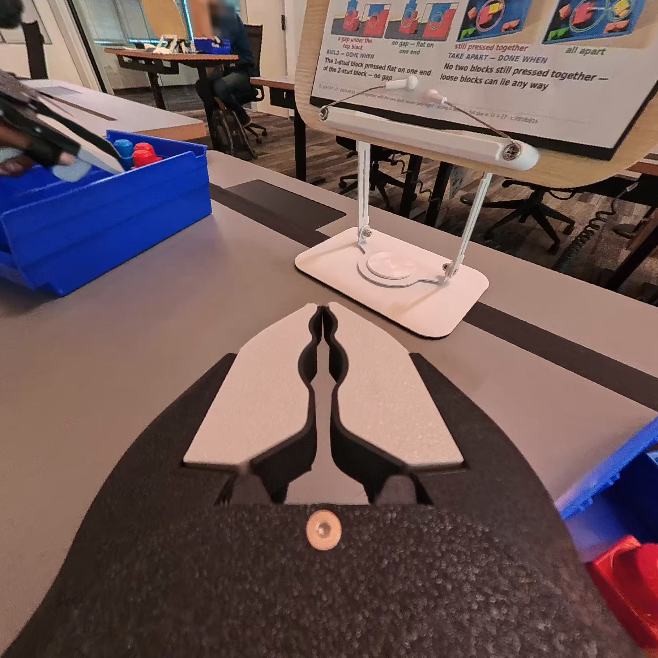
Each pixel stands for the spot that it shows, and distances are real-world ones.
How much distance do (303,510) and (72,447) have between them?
25.1 centimetres

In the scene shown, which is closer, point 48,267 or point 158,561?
point 158,561

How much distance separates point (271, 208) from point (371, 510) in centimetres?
55.3

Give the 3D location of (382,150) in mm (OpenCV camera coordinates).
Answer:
(372, -1262, 2039)

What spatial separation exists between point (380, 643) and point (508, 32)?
33.3 centimetres

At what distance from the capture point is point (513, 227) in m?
2.149

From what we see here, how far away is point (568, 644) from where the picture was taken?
0.040 meters

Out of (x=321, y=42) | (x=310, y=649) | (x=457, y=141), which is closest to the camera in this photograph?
(x=310, y=649)

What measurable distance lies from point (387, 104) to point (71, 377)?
382 millimetres

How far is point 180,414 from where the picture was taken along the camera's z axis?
0.243 feet

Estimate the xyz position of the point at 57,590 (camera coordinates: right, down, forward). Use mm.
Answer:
(-43, 41, 46)

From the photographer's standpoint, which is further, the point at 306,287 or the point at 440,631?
the point at 306,287

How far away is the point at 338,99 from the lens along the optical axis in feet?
0.990

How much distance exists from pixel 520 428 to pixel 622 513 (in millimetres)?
72

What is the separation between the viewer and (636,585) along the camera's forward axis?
13.4 centimetres

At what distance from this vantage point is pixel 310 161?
124.64 inches

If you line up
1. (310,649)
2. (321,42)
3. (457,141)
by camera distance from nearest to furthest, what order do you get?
(310,649) < (457,141) < (321,42)

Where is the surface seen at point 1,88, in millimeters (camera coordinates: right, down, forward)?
(-331, -243, 284)

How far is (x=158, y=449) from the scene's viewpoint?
0.066m

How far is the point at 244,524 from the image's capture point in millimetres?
50

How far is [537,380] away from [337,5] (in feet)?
1.344

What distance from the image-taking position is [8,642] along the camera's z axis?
0.473 feet

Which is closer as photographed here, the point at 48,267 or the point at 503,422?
the point at 503,422
